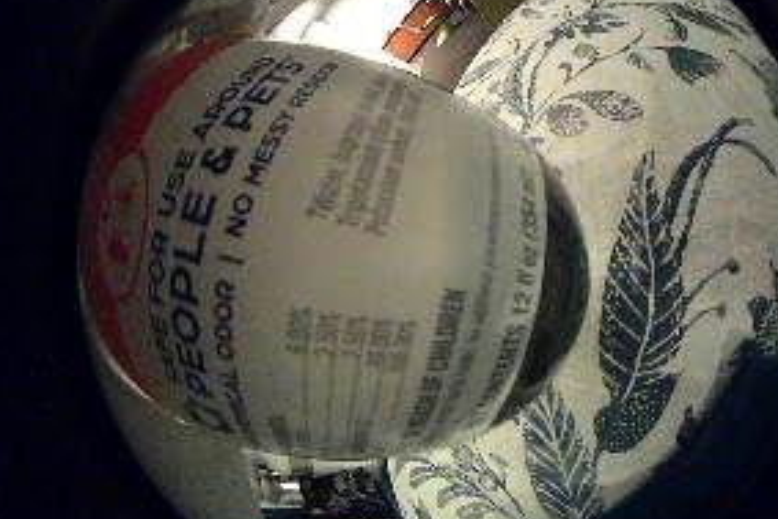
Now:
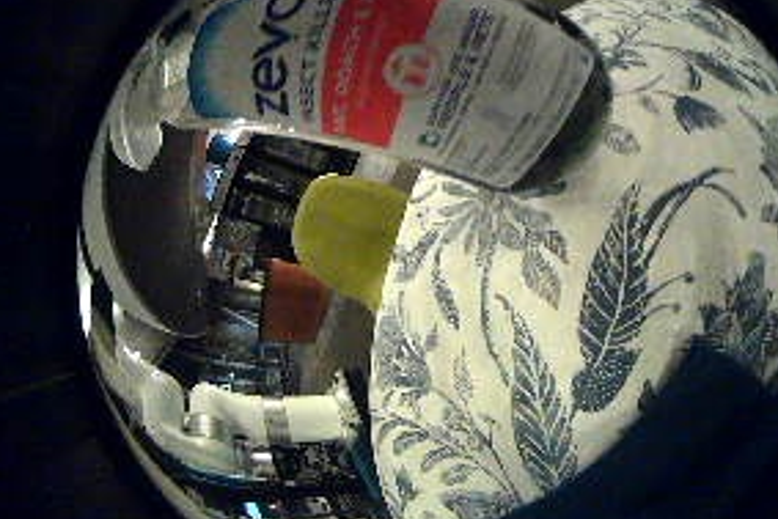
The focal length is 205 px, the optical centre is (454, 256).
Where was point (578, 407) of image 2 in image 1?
[603, 448]
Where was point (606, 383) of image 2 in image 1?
[637, 418]
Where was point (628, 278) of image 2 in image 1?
[657, 282]
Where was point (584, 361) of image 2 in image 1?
[609, 394]
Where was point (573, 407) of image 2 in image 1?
[597, 449]
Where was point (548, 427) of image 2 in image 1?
[567, 470]
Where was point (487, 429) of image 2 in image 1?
[500, 470]
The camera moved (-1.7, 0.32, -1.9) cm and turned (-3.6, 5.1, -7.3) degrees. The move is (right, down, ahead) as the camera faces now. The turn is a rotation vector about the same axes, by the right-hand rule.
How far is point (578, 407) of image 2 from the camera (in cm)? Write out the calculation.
In image 1: (603, 448)
Lens distortion: too large to triangulate
Depth ≈ 7.4 cm
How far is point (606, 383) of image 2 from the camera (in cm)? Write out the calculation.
In image 1: (637, 418)
Lens distortion: too large to triangulate
Depth ≈ 7.0 cm
